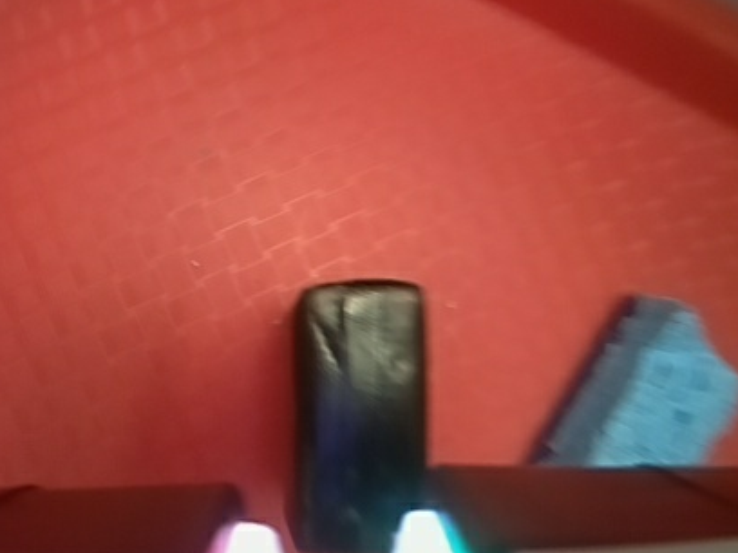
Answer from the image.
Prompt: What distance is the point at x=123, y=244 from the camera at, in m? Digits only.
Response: 0.13

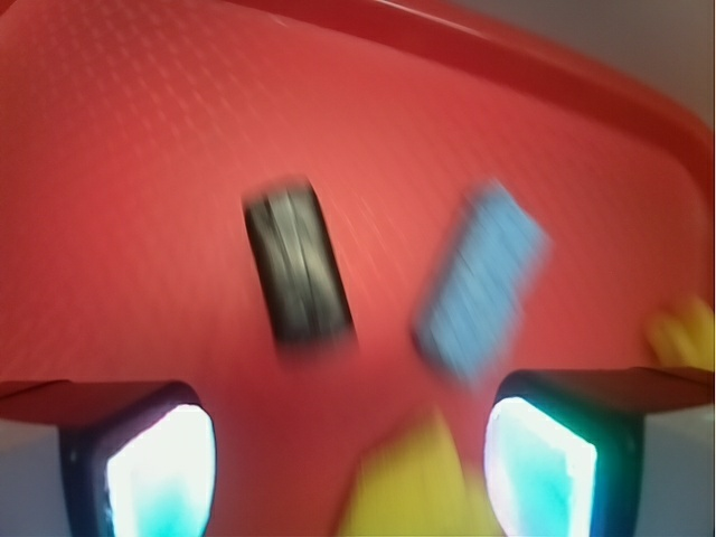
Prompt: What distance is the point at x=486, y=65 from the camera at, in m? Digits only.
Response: 0.17

